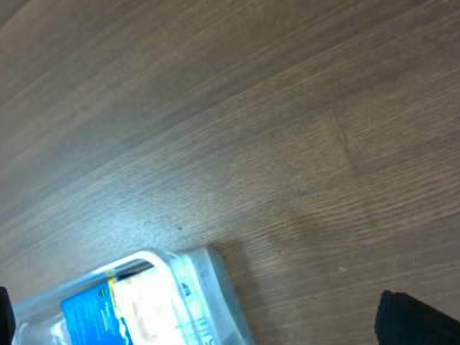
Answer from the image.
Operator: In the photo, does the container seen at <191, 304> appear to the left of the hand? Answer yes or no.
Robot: yes
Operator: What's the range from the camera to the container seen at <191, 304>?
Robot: 290 millimetres
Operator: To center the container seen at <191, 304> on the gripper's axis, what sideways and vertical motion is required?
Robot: left 11 millimetres and down 144 millimetres
